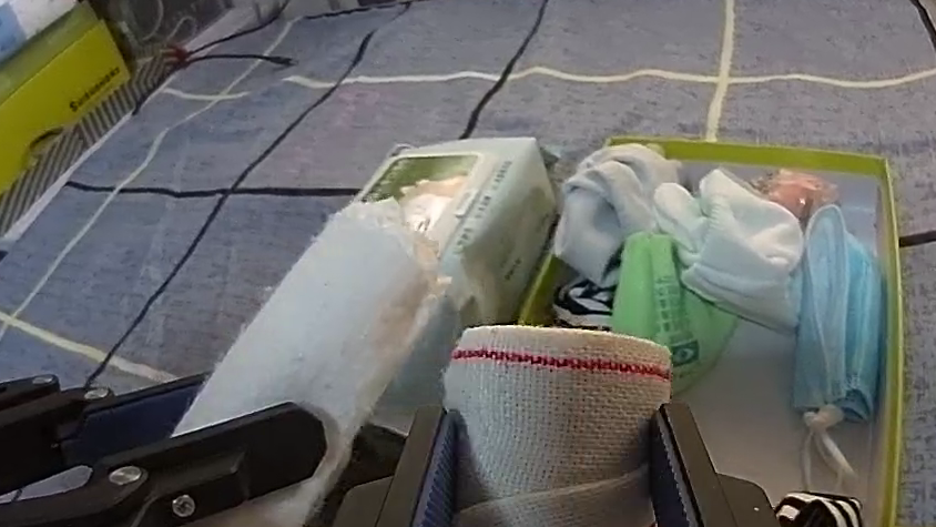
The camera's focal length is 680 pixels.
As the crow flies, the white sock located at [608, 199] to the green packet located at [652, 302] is 5cm.
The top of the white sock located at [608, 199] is 6cm above the bed.
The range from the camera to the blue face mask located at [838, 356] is 24cm.
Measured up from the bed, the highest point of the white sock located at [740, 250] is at 6cm.
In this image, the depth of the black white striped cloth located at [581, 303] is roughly 29cm.
